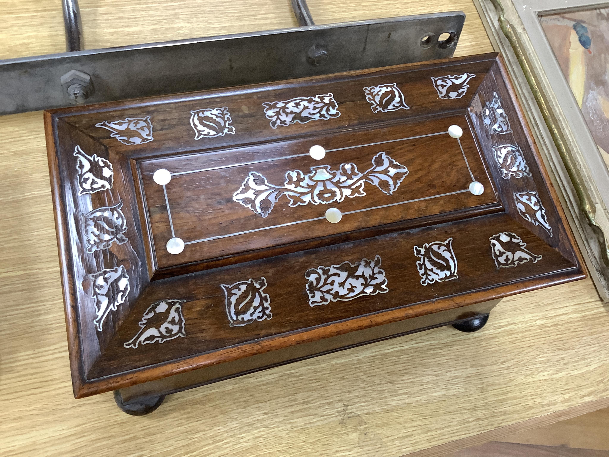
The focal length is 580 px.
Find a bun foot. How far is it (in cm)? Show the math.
Pixel: (139, 404)
Edges: (116, 404), (160, 405)
Size in the image = √((160 − 116)² + (405 − 404)²) = 44 px
Physical size ≈ 3.0 cm
Depth = focal length × physical size ÷ size in the image = 580 × 3.0 ÷ 44 = 39.5 cm
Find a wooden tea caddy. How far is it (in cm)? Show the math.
Pixel: (263, 233)
Edges: (62, 265), (545, 174)
Size in the image = √((545 − 62)² + (265 − 174)²) = 491 px
Physical size ≈ 30.0 cm
Depth = focal length × physical size ÷ size in the image = 580 × 30.0 ÷ 491 = 35.4 cm
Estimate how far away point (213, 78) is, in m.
0.492
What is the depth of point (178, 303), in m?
0.323
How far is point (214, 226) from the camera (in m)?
0.341
